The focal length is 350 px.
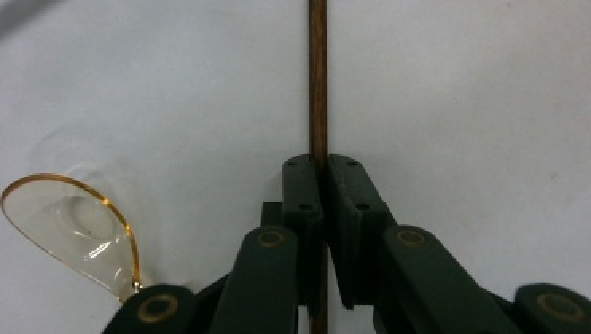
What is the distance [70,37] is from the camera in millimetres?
99

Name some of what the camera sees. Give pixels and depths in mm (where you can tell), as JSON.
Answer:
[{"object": "clear plastic spoon", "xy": [74, 231]}, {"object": "chopstick", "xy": [317, 56], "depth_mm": 102}]

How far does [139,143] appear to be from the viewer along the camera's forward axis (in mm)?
104

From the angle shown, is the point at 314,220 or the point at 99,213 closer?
the point at 314,220

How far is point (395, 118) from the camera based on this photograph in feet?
0.348

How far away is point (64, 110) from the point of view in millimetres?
102

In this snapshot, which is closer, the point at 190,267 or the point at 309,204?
the point at 309,204

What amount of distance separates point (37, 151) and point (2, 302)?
0.051m

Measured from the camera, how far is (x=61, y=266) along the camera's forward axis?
4.28 inches

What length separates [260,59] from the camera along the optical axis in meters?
0.102

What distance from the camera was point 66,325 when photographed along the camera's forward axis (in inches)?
4.39

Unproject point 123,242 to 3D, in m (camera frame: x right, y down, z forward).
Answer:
(-0.055, 0.024, 0.109)

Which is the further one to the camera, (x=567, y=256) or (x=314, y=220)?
(x=567, y=256)

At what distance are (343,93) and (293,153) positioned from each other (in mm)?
24

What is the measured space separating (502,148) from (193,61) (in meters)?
0.099

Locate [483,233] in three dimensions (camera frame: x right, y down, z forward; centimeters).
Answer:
(6.1, 2.1, 11.3)

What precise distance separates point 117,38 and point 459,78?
0.103 m

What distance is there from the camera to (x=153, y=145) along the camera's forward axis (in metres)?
0.105
